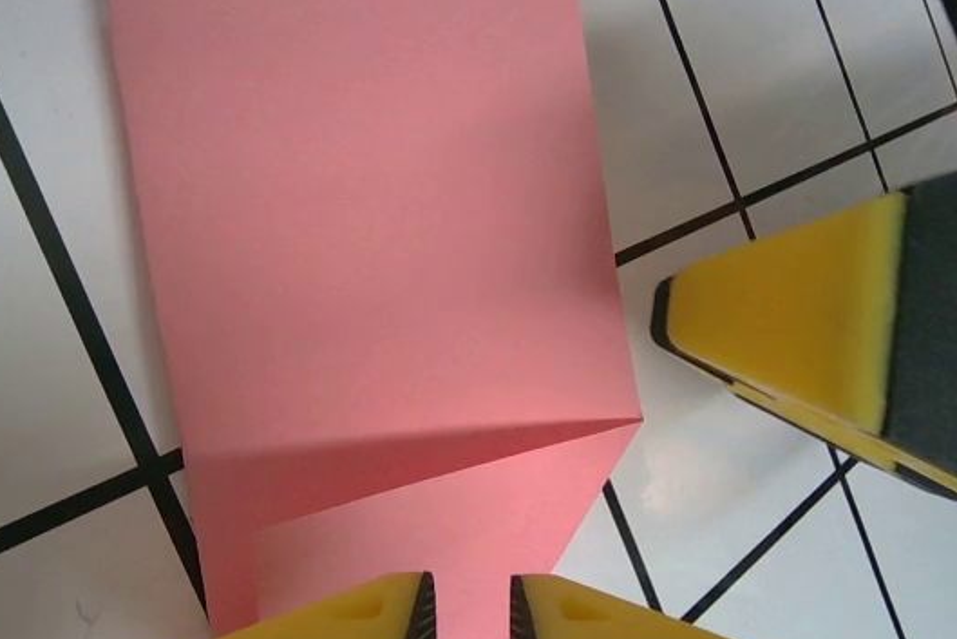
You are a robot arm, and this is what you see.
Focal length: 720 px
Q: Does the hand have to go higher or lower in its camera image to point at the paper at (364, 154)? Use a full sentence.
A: For pointing at the paper, the required shift in the wrist image is up.
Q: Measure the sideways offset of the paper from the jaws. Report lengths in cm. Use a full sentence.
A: To line the gripper up with the paper, it needs to move 2.5 cm left.
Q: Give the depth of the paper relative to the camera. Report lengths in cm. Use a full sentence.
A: The z-distance from the camera to the paper is 16.5 cm.
